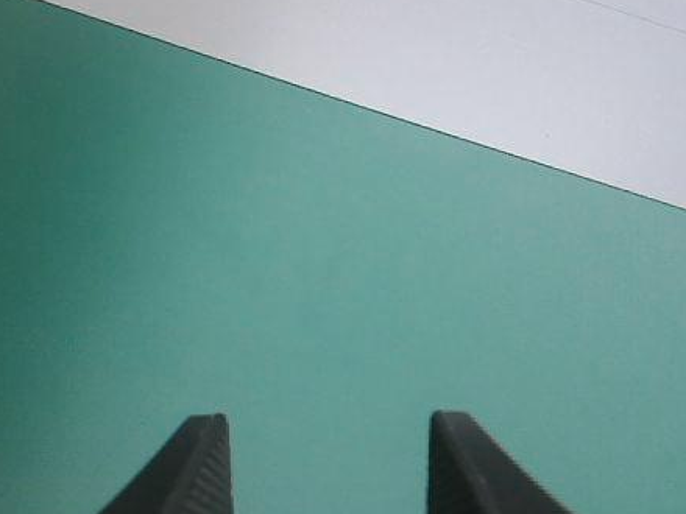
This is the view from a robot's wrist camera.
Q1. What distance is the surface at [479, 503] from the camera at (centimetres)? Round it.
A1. Somewhere near 9 cm.

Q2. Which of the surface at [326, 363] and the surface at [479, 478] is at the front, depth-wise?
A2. The surface at [479, 478] is nearer.

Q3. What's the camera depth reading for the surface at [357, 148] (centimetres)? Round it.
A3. I'd estimate 60 cm.

